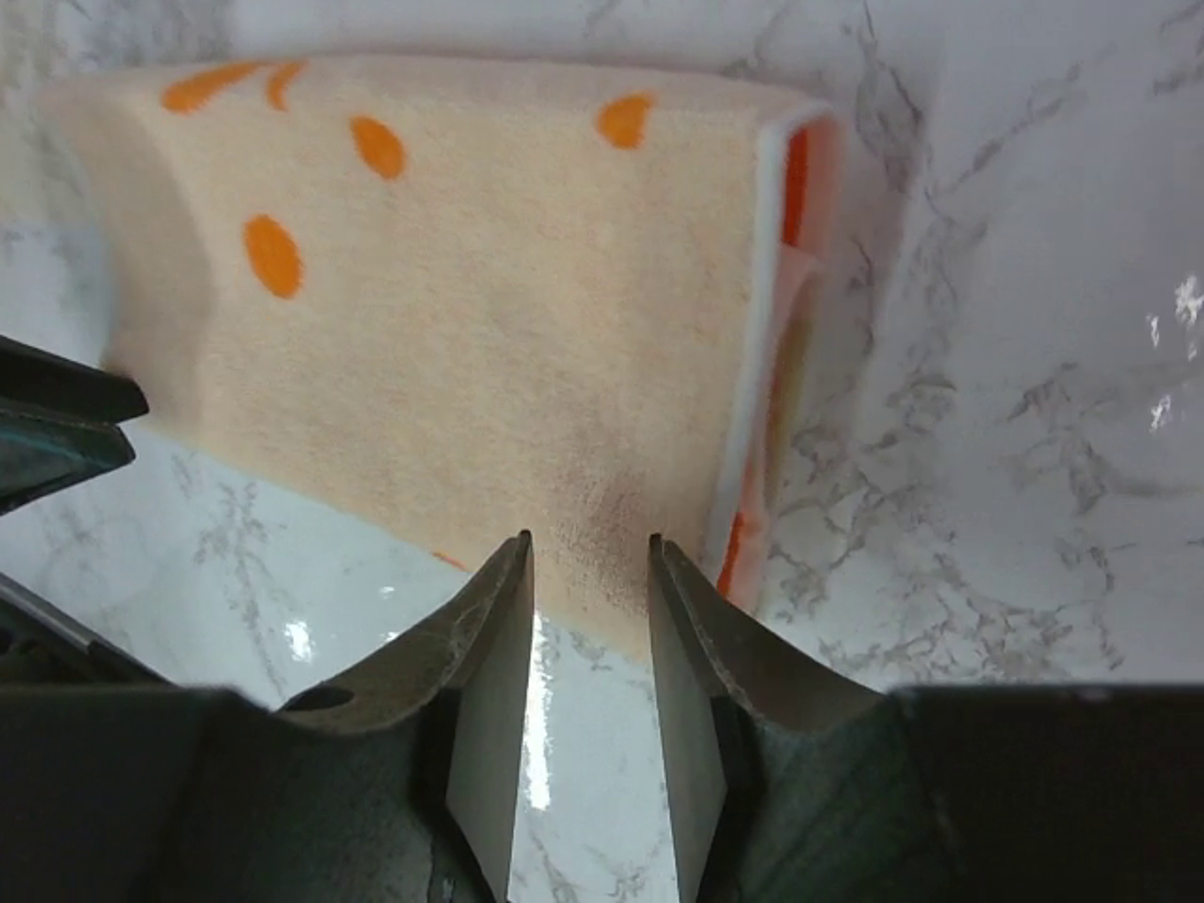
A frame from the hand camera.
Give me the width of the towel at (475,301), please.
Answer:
It measures about 125 mm.
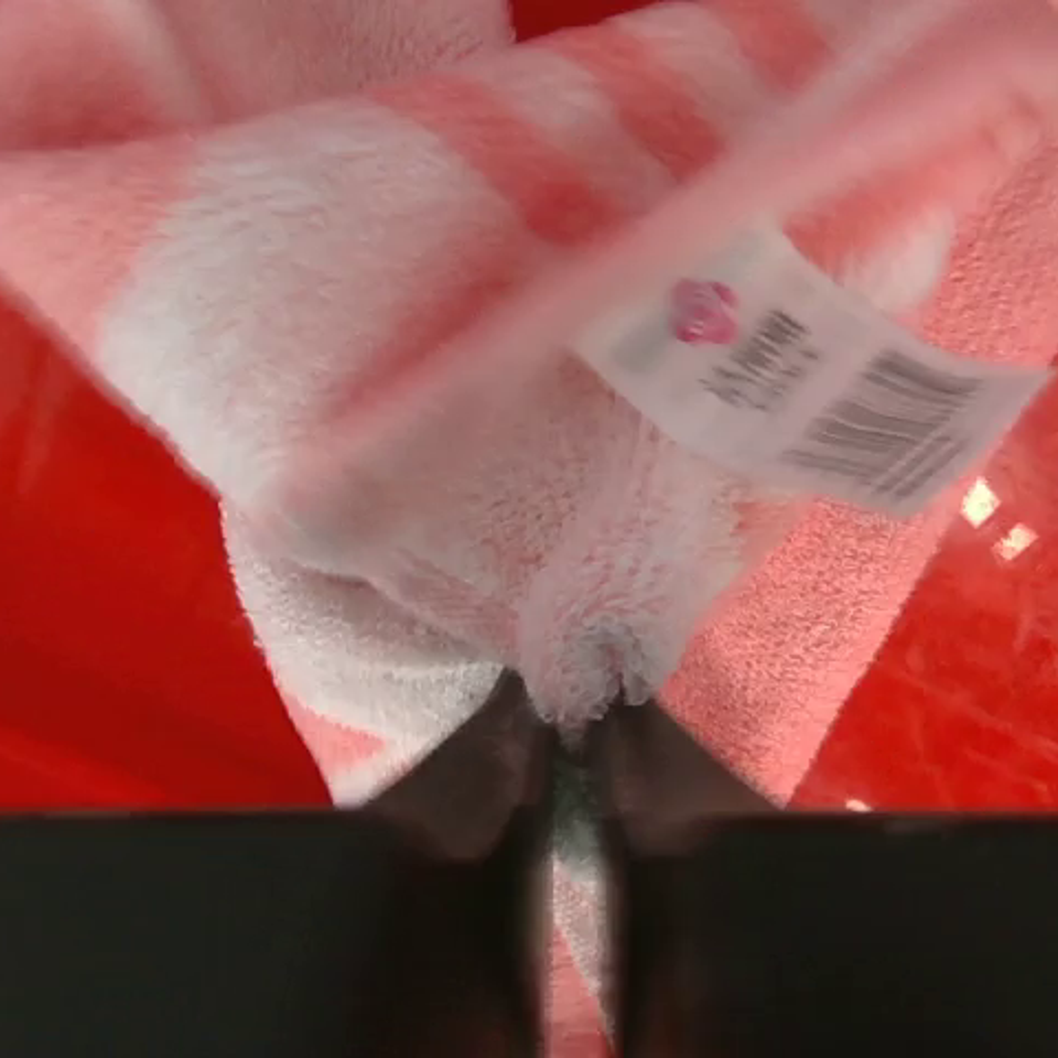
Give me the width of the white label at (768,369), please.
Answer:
It measures about 30 mm.
